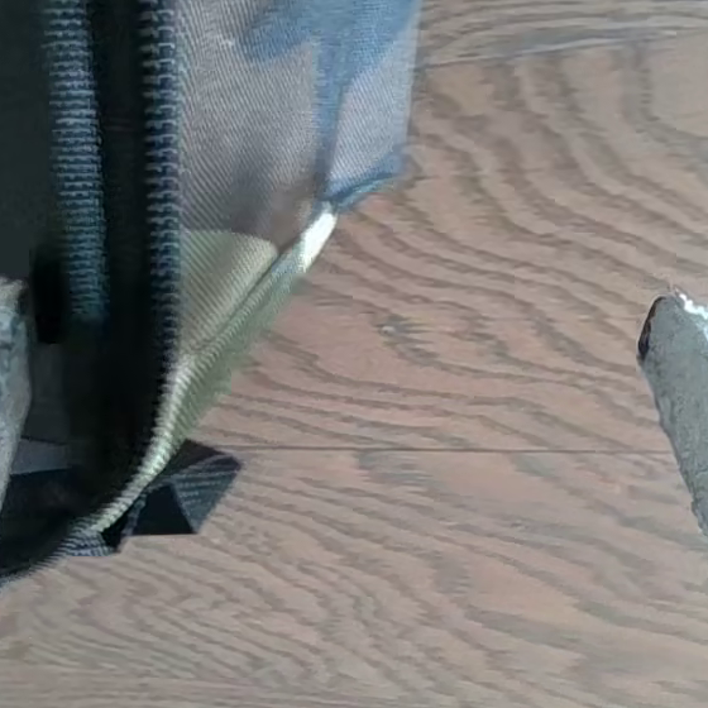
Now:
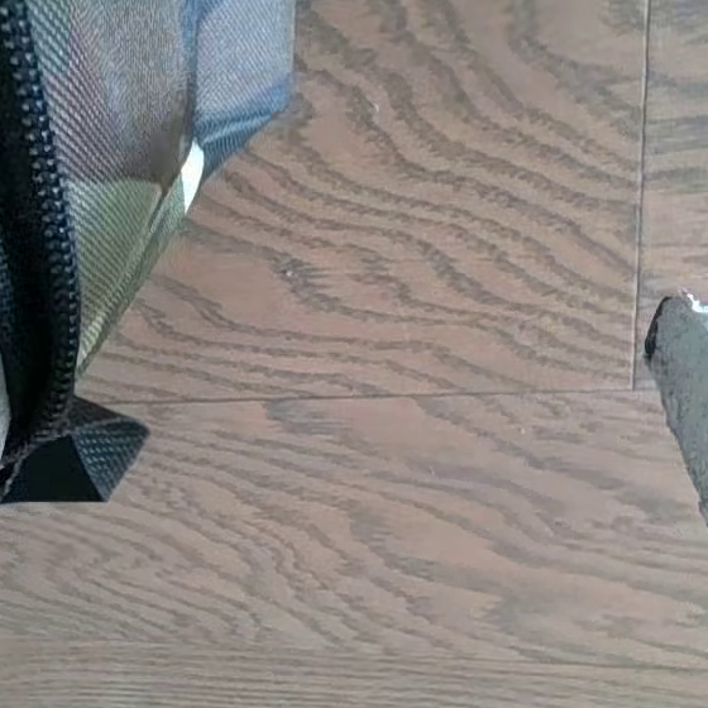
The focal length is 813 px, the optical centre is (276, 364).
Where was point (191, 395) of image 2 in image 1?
[282, 442]
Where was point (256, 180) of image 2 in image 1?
[360, 237]
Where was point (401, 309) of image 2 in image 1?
[497, 366]
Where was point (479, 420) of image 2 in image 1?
[571, 477]
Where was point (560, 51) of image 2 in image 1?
[673, 121]
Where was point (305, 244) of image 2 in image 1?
[405, 300]
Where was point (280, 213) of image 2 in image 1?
[382, 269]
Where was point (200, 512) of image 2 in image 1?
[282, 557]
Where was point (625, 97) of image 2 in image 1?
out of view
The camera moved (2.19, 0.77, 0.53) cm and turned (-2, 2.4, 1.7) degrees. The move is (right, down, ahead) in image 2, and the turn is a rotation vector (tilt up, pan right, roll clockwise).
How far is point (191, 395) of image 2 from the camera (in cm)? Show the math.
In image 1: (282, 442)
Lens distortion: small
Corrected for the turn = (282, 442) rotated by (2, -2.4, -1.7) degrees = (250, 414)
Parallax in x = 250 - 191 = 59 px
Pixels from centre = 250 - 276 = -26 px
Depth = (focal length * move right - pixels from centre * move ahead) / parallax = (813 * 2.19 - (-26) * 0.53) / 59 = (1780.47 - (-13.78)) / 59 = 1794.25 / 59 = 30.4 cm
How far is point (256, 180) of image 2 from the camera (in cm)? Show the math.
In image 1: (360, 237)
Lens distortion: small
Corrected for the turn = (360, 237) rotated by (2, -2.4, -1.7) degrees = (322, 206)
Parallax in x = 322 - 256 = 66 px
Pixels from centre = 322 - 276 = 46 px
Depth = (focal length * move right - pixels from centre * move ahead) / parallax = (813 * 2.19 - 46 * 0.53) / 66 = (1780.47 - 24.38) / 66 = 1756.09 / 66 = 26.6 cm
